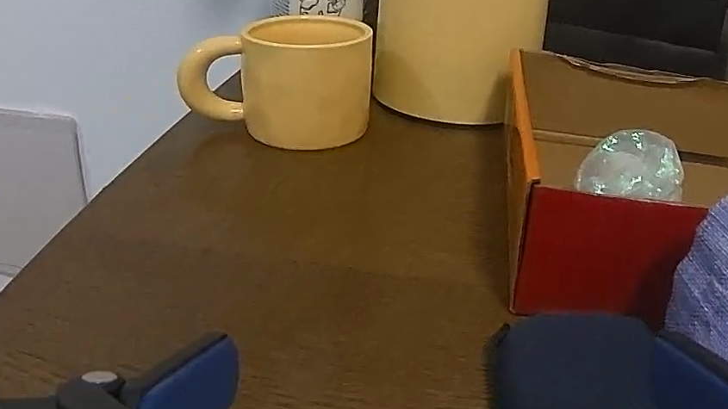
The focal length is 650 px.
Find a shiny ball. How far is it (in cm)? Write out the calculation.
Pixel: (629, 164)
Edge pixels: (586, 157), (683, 170)
Apparent size = √((683 - 586)² + (170 - 157)²) = 98 px
Physical size ≈ 5.6 cm
Depth = focal length × physical size / apparent size = 650 × 5.6 / 98 = 37.1 cm
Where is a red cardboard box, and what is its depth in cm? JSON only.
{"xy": [595, 241], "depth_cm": 27.8}
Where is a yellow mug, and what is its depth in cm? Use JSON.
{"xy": [294, 78], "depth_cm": 42.2}
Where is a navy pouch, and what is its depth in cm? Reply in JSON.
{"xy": [577, 405], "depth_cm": 21.4}
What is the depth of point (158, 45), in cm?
77.8
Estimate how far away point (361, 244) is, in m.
0.35
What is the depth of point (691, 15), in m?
0.59
